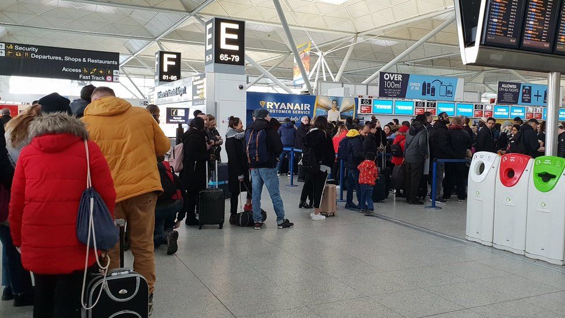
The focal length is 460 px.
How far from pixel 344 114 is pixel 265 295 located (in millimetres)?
13368

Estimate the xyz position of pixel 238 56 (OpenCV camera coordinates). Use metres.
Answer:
(-1.19, -2.79, 12.60)

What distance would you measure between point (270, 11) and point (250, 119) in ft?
24.8

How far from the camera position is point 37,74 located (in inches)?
593

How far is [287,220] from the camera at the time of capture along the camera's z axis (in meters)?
6.60

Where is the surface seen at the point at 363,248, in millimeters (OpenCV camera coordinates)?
(973, 1074, 5570)

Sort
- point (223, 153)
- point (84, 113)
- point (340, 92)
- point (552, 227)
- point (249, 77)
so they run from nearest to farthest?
point (84, 113)
point (552, 227)
point (223, 153)
point (340, 92)
point (249, 77)

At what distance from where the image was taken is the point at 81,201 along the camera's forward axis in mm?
2527

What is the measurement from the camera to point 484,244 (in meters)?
5.83

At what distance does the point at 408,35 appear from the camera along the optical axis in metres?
23.7

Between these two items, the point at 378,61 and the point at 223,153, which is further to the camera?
the point at 378,61

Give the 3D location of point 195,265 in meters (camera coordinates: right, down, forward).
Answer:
(-0.89, 1.09, 4.73)

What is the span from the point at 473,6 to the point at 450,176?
485cm

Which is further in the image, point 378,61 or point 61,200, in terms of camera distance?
point 378,61

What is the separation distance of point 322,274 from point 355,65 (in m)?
33.5

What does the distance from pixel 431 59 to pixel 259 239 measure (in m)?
30.0

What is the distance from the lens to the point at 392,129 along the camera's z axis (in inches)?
464

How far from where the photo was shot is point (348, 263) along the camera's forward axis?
16.2 ft

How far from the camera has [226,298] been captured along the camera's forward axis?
384 centimetres

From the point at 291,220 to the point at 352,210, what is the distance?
152 centimetres

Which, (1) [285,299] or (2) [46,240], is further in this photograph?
(1) [285,299]

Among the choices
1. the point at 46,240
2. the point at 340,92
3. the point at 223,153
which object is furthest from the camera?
the point at 340,92

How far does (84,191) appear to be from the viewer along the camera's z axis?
2551mm
